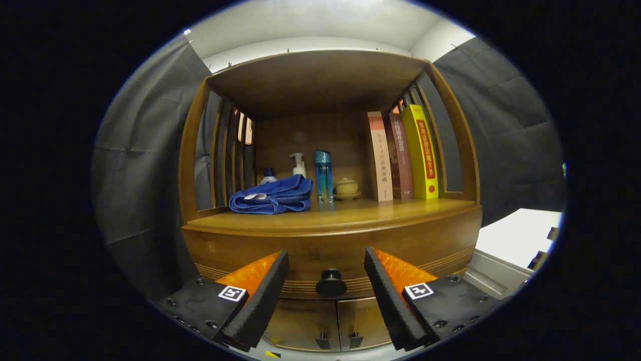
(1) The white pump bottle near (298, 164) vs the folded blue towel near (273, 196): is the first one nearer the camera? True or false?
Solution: False.
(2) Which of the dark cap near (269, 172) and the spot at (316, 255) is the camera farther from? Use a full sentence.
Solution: Of the two, the dark cap near (269, 172) and the spot at (316, 255), the farther is the dark cap near (269, 172).
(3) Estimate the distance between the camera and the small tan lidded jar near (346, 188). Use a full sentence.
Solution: Along the camera's viewing axis, the small tan lidded jar near (346, 188) is 495 mm out.
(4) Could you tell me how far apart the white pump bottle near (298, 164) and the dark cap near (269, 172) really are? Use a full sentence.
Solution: distance from the white pump bottle near (298, 164) to the dark cap near (269, 172) is roughly 108 mm
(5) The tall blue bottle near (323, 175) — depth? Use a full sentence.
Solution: The estimated depth of the tall blue bottle near (323, 175) from the camera is 528 mm.
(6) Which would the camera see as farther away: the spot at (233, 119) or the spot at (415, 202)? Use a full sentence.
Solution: Out of the spot at (233, 119) and the spot at (415, 202), the one further from the camera is the spot at (233, 119).
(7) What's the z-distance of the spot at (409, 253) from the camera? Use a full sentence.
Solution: Judging by eye, the spot at (409, 253) is 204 mm from the camera.
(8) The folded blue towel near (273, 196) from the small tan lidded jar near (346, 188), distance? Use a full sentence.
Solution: The distance separating the folded blue towel near (273, 196) and the small tan lidded jar near (346, 188) is roughly 236 mm.
